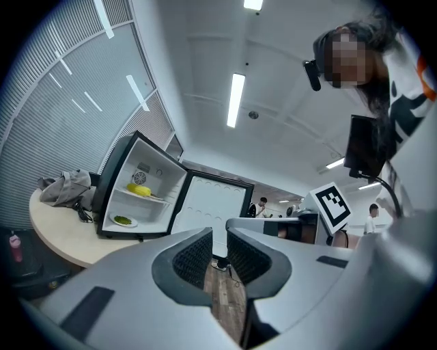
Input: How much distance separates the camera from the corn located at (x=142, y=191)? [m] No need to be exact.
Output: 0.4 metres
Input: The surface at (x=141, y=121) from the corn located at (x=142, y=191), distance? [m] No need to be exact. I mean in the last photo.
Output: 1.5 metres
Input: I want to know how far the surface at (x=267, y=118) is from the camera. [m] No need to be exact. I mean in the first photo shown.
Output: 2.0 metres
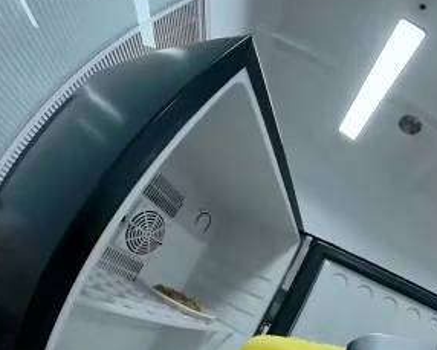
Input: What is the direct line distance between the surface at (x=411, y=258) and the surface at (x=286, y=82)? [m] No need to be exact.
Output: 2.7 metres
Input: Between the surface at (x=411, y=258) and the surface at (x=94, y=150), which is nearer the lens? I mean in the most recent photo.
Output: The surface at (x=94, y=150)
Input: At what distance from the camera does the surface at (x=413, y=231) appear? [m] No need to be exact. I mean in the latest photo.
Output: 2.2 metres
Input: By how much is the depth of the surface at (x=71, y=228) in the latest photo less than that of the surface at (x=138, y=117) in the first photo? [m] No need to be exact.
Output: 1.1 metres
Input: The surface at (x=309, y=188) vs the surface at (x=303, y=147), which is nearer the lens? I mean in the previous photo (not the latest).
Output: The surface at (x=303, y=147)
